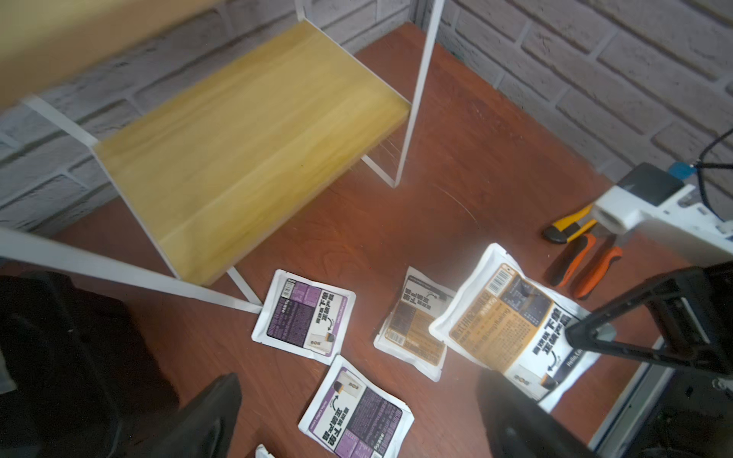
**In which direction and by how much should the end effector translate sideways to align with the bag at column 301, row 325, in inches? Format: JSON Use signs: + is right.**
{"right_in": -3.3}

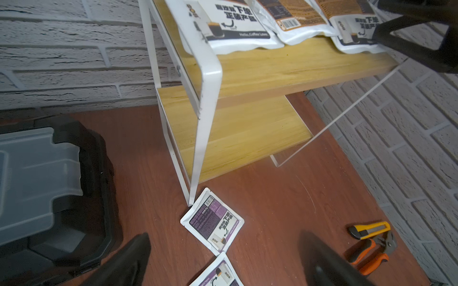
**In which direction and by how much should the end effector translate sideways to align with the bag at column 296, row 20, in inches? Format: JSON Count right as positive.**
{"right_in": 2.8}

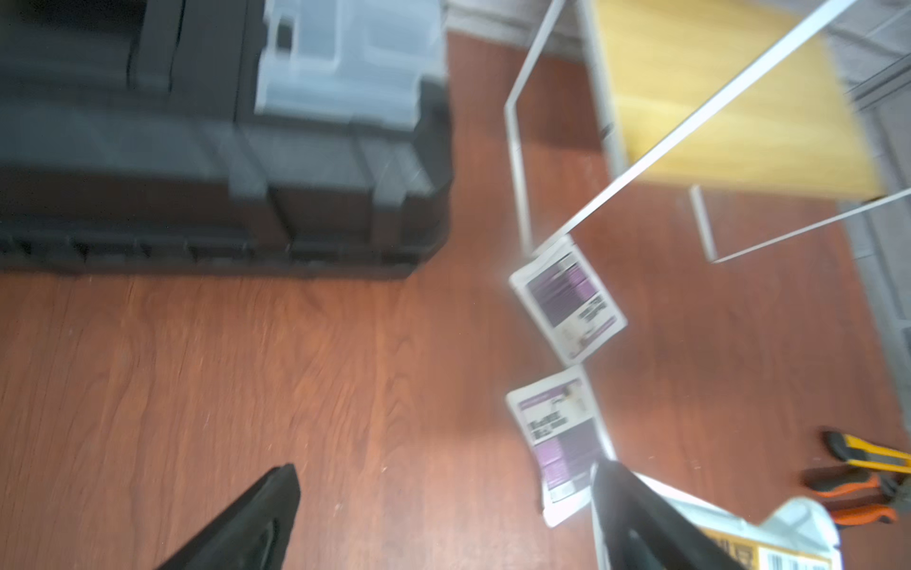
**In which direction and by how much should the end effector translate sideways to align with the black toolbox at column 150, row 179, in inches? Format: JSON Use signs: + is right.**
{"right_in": -5.6}

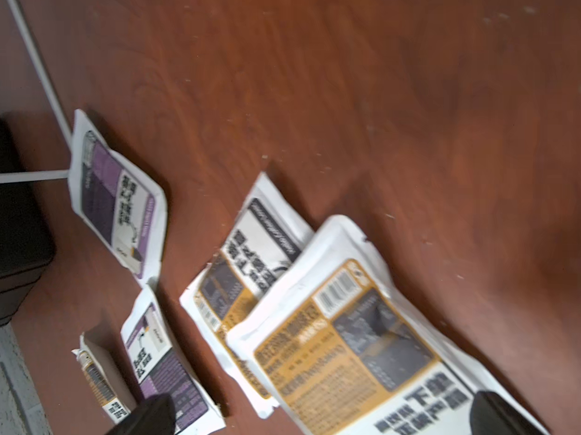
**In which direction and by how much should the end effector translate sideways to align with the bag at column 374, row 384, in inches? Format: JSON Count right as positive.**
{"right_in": 0.9}

